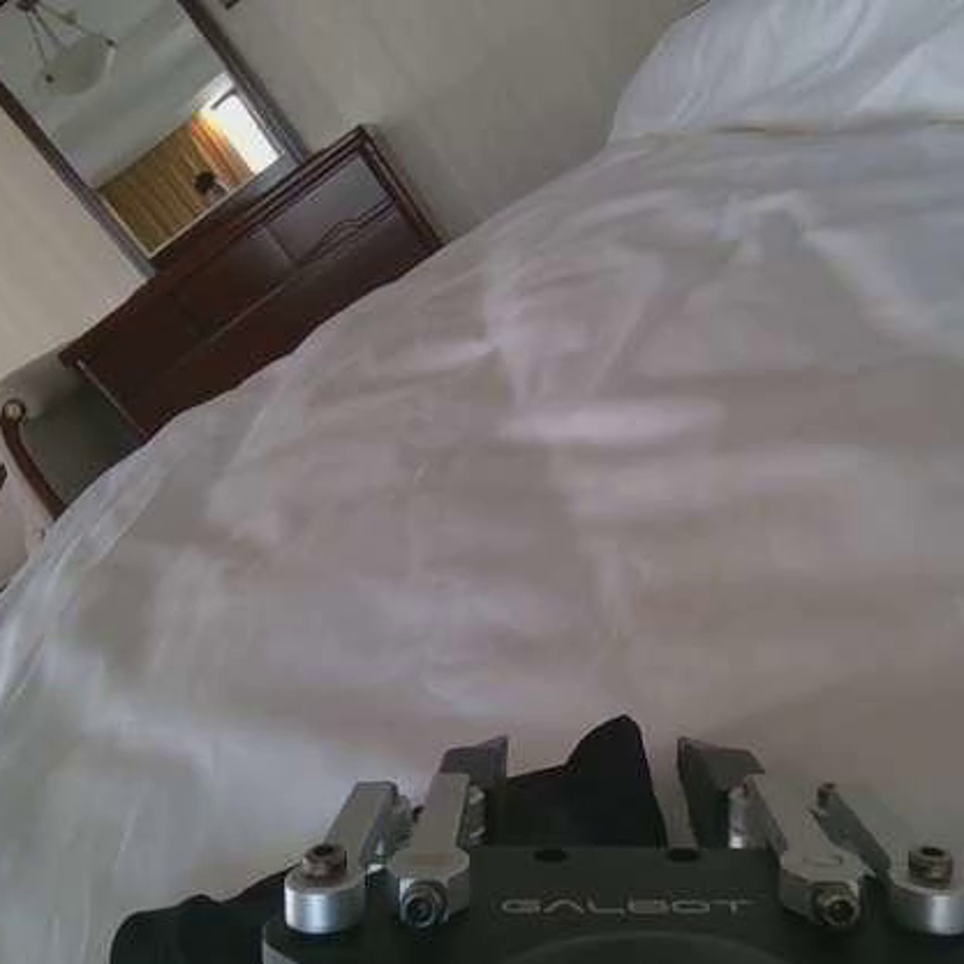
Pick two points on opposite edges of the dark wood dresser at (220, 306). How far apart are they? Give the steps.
Real size: about 114.1 cm
Endpoints: (98, 388), (402, 185)
Size in the image = sqrt((402 - 98)^2 + (388 - 185)^2) = 366 px
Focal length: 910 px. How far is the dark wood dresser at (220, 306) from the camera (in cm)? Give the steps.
Depth = focal length * real size / size in the image = 910 * 114.1 / 366 = 283.7 cm
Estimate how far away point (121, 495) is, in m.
1.056
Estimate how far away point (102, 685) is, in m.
0.496
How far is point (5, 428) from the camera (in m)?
2.549
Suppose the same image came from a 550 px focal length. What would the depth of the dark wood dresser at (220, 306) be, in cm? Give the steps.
Depth = focal length * real size / size in the image = 550 * 114.1 / 366 = 171.5 cm
